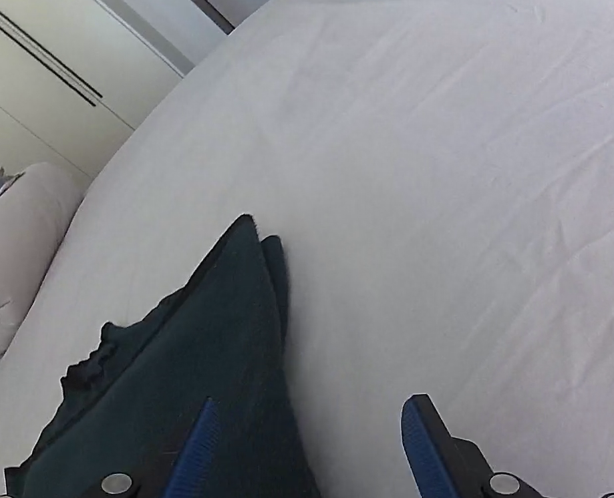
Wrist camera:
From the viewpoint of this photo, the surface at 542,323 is 164mm away.
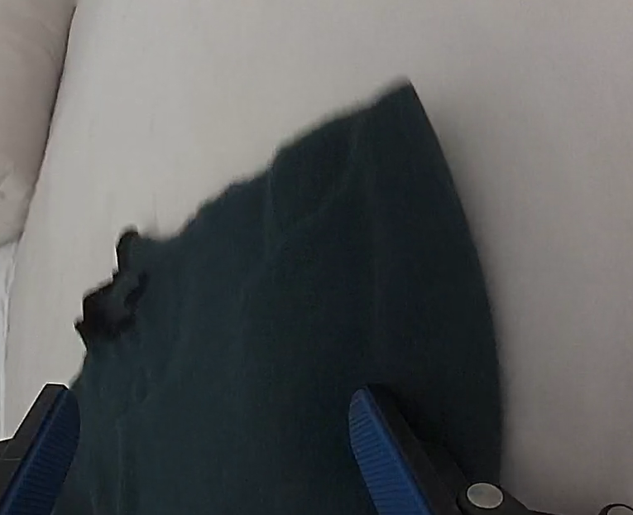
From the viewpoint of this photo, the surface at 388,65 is 239mm away.
